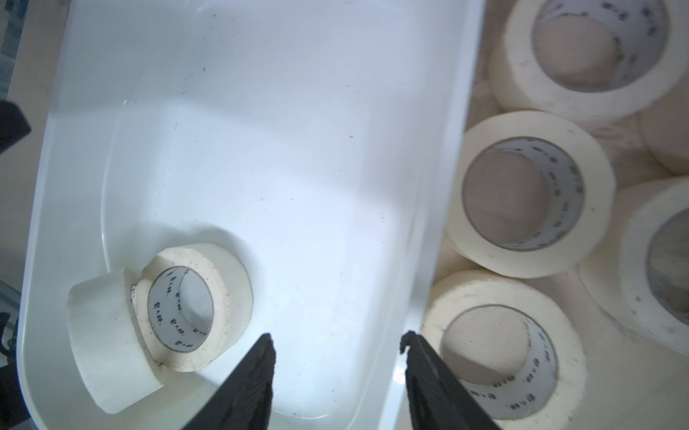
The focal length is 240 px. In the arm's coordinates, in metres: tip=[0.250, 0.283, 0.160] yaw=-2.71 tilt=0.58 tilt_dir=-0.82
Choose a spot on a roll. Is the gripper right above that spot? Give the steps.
Roll: pixel (534, 135)
Spot straight below the gripper: (371, 281)
Error right in the image ≈ 0.126 m
Error up in the image ≈ 0.114 m
Image right, in the arm's axes = (cos(yaw), sin(yaw)) = (cos(-2.71), sin(-2.71)) = (-0.908, -0.418)
Image up, in the arm's axes = (-sin(yaw), cos(yaw)) = (0.418, -0.908)
Move = error right · image right + error up · image up = 0.126 · (-0.908, -0.418) + 0.114 · (0.418, -0.908) = (-0.067, -0.156) m
New position = tip + move = (0.250, 0.283) + (-0.067, -0.156) = (0.183, 0.127) m
Length of the move = √((-0.067)² + (-0.156)²) = 0.170 m
Lined up (within 0.02 m)? 0.170 ≥ 0.02, so no
